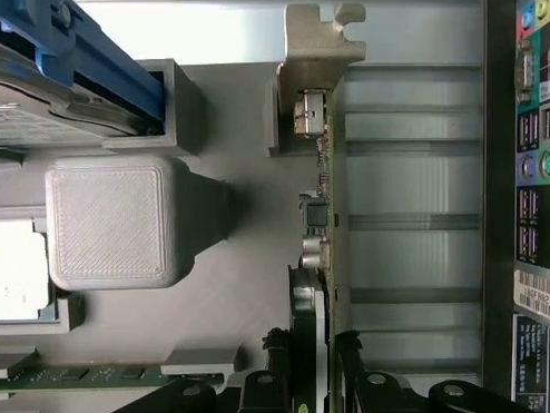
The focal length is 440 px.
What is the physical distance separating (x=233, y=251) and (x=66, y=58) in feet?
0.46

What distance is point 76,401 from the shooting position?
23.6 centimetres

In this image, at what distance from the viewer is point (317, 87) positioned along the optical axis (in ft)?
0.48

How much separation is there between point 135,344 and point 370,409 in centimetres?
17.5

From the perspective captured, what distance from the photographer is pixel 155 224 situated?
3.61 inches

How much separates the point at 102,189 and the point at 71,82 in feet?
0.14

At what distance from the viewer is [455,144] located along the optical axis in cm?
23.2

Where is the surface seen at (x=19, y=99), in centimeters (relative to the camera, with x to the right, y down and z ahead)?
(-7.2, -3.0, 12.5)

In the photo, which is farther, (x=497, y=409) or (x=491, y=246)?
(x=491, y=246)

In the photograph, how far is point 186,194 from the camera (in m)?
0.10

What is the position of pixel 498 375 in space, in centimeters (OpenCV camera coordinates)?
(11.4, 8.6, 21.7)

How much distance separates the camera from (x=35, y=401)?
237 millimetres

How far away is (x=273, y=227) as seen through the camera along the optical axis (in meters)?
0.23

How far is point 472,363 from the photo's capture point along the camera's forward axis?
0.23 m

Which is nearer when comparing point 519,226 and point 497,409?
point 497,409

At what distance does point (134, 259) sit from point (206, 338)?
15.4cm

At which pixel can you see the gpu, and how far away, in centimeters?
(320,222), 15.7 centimeters

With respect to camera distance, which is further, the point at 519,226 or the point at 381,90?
the point at 381,90
